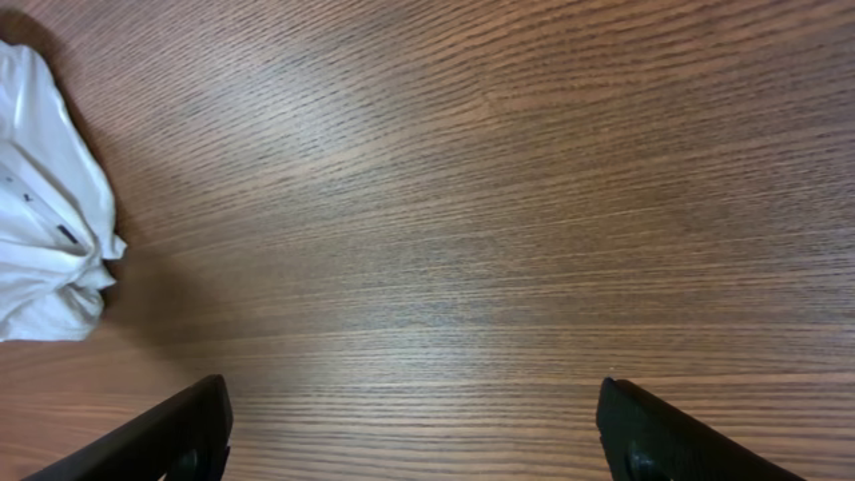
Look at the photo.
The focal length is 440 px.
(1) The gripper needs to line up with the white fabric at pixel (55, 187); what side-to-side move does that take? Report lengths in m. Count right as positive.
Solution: -0.241
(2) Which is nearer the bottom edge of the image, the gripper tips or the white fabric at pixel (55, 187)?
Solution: the gripper tips
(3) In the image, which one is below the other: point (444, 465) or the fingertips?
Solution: point (444, 465)
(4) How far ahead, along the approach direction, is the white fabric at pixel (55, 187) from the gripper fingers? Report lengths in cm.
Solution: 19.4
